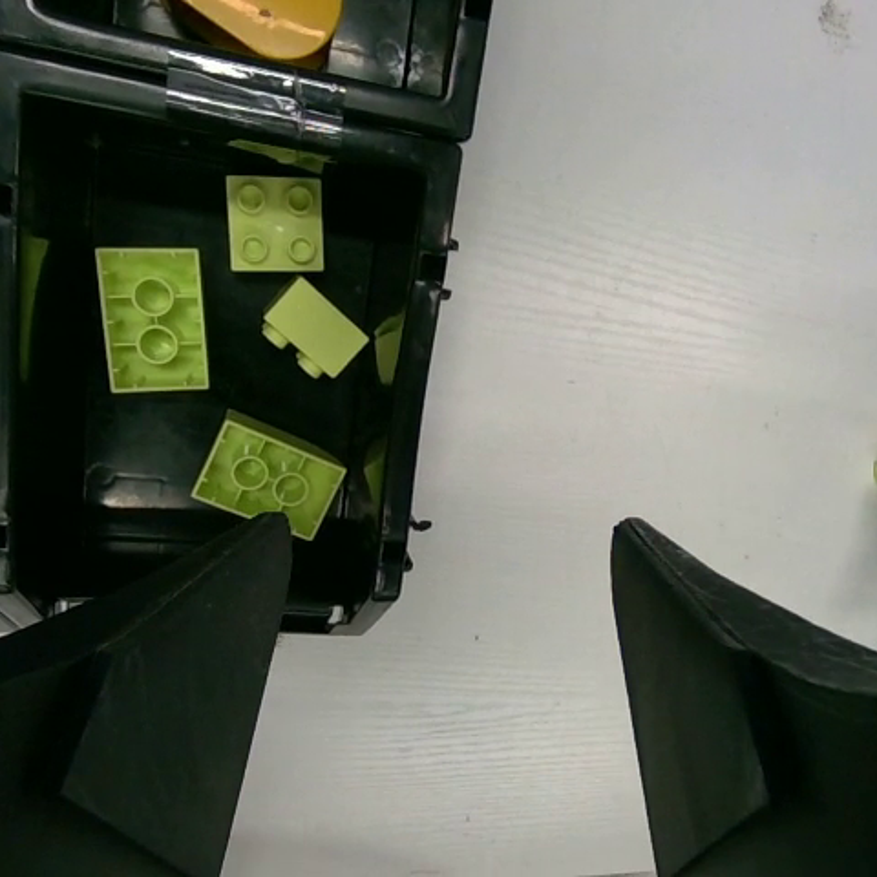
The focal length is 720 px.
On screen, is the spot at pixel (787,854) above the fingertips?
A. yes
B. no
B.
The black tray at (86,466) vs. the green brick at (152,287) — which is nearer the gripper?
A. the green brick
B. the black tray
A.
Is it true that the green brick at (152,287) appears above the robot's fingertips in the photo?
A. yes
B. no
A.
